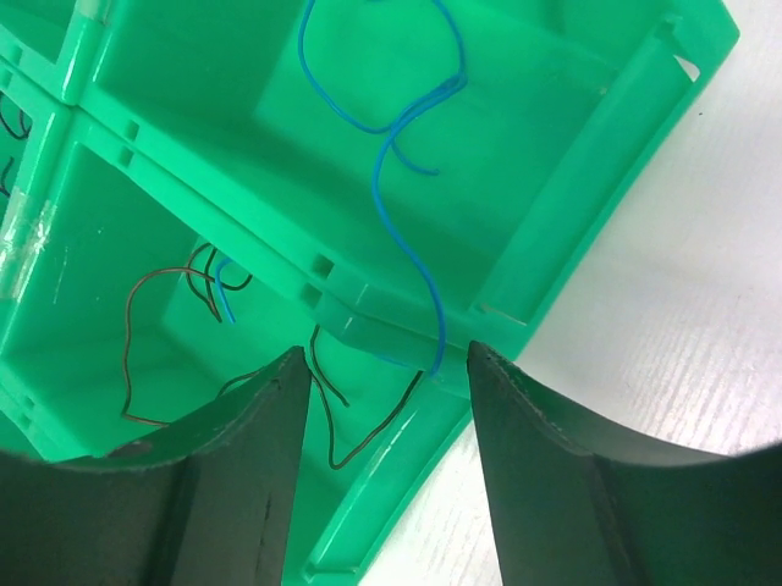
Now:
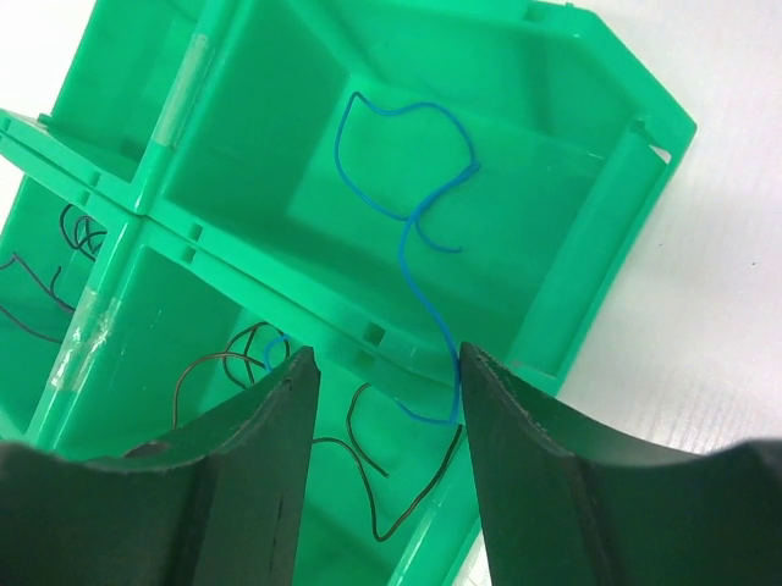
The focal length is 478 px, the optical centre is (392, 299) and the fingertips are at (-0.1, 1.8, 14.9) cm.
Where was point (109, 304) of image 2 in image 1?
[43, 208]
